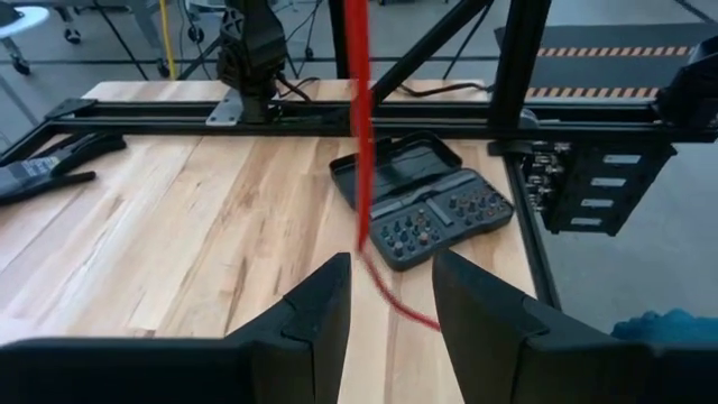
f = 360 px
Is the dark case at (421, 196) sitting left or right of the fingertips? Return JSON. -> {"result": "right"}
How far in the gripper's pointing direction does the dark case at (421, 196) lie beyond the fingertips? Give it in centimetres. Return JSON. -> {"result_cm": 30.7}
